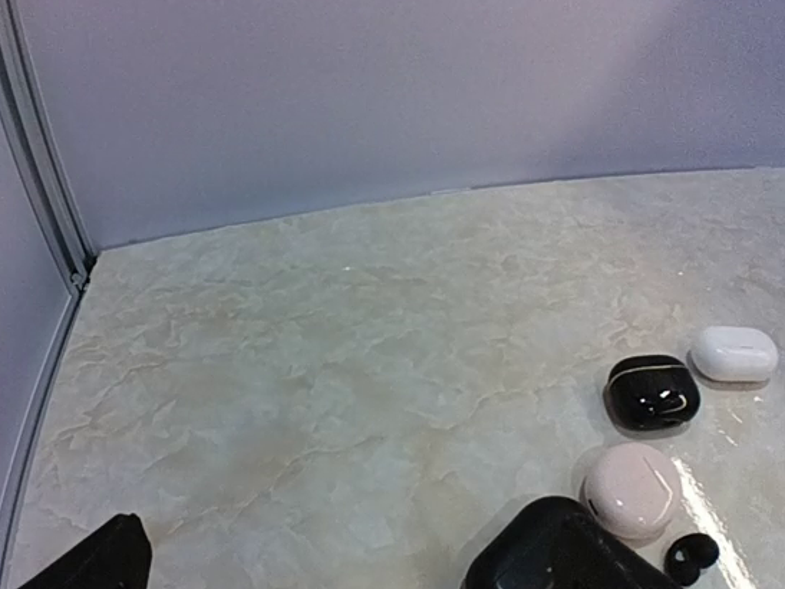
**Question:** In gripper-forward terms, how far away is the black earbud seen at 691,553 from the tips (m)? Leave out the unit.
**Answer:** 0.039

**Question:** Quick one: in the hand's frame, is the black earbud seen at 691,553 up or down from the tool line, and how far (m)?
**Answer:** down: 0.086

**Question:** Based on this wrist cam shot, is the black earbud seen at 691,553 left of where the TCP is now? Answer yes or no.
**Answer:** No.

